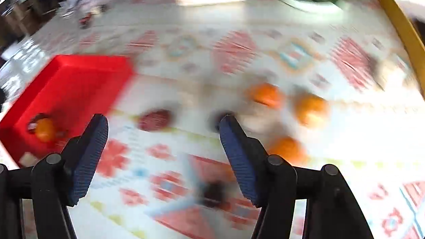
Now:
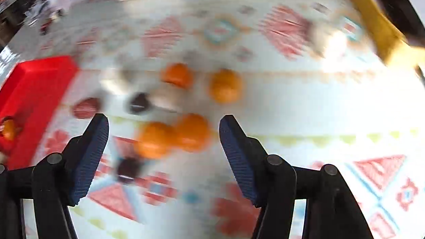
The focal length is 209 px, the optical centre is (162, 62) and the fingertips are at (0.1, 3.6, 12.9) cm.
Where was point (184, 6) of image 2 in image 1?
[253, 23]
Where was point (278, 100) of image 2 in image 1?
[352, 128]
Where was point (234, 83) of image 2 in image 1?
[324, 109]
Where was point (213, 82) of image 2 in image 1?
[296, 106]
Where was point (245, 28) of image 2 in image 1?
[318, 55]
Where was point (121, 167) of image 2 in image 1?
[202, 189]
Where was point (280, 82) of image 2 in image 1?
[353, 111]
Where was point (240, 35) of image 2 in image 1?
[314, 61]
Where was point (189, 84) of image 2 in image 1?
[278, 106]
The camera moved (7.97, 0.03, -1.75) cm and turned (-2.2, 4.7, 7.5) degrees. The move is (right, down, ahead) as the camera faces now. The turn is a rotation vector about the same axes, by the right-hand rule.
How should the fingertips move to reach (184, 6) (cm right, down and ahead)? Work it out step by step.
In image 1: (253, 23)
Lens distortion: too large to triangulate
Depth by eye ~ 35.4 cm
Right of the camera ~ 3.8 cm
Down from the camera ~ -9.9 cm
Offset = (right, down, depth) - fingertips = (3.8, -9.9, 35.4) - (0.1, 3.6, 12.9) = (3.7, -13.5, 22.5) cm
Between the fingers? no
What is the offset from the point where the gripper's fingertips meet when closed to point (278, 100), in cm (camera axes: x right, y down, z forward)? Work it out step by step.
In image 1: (352, 128)
Lens distortion: too large to triangulate
Depth by eye ~ 17.7 cm
Right of the camera ~ 11.1 cm
Down from the camera ~ 3.6 cm
Offset = (right, down, depth) - fingertips = (11.1, 3.6, 17.7) - (0.1, 3.6, 12.9) = (11.0, 0.0, 4.8) cm
Between the fingers? no
